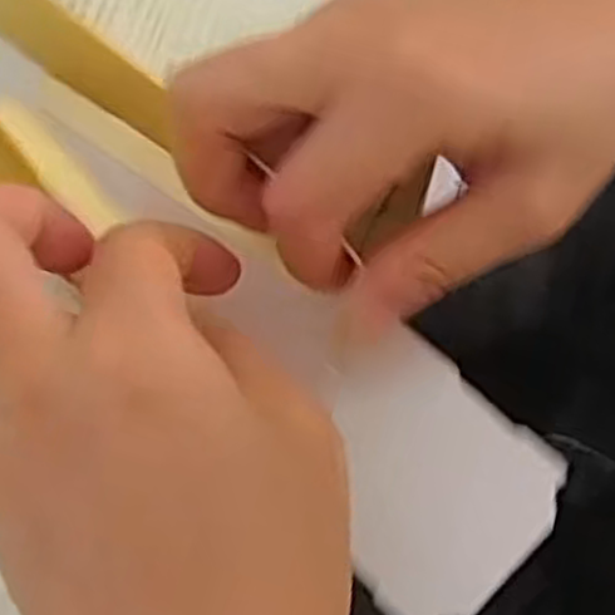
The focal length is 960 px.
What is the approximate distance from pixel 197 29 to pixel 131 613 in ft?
0.531

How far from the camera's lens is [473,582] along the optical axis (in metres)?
0.226

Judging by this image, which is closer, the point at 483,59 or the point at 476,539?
the point at 483,59

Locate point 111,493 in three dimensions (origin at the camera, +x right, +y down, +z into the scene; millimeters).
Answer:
(-34, 33, 169)

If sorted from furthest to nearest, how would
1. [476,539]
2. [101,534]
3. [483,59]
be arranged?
[476,539]
[483,59]
[101,534]

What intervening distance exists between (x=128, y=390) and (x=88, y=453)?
13 mm

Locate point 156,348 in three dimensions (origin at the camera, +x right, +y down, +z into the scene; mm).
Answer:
(-28, 7, 175)

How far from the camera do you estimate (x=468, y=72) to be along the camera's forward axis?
197mm

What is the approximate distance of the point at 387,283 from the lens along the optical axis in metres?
0.217

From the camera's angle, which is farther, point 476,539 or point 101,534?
point 476,539

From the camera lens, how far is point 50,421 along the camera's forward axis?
17.2cm

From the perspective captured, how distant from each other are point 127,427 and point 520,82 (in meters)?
0.108

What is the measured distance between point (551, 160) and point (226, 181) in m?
0.072

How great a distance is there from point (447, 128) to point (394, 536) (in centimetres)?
9.9

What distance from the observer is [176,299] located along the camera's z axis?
184 mm

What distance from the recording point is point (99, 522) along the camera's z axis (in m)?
0.170

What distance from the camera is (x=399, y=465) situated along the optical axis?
0.237m

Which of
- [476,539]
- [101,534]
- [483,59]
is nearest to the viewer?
[101,534]

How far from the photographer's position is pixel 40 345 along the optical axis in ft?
0.571

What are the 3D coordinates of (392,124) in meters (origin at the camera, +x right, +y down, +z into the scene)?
(0.017, -0.037, 0.193)

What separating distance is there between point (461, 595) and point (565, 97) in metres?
0.116

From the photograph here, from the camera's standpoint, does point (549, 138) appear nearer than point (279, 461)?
No

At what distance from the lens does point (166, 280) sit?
18.8 centimetres
